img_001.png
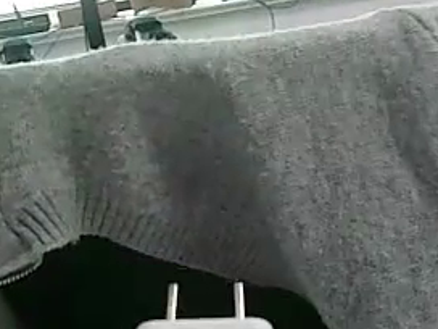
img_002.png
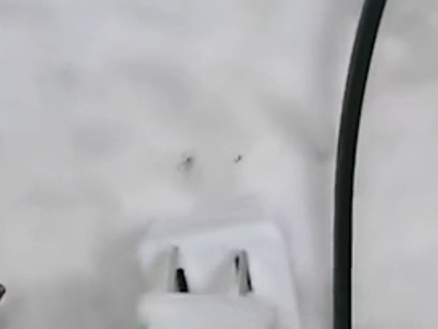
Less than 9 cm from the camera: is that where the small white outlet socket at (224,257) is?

no

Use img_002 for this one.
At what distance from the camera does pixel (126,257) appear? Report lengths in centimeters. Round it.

The image puts pixel (126,257) at a depth of 17 cm.

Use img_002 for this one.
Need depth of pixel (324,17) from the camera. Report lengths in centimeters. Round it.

Looking through the camera, pixel (324,17) is about 15 cm away.

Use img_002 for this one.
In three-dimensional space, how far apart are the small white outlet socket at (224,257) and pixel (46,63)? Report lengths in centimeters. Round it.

A straight line from the small white outlet socket at (224,257) to pixel (46,63) would be 5 cm long.

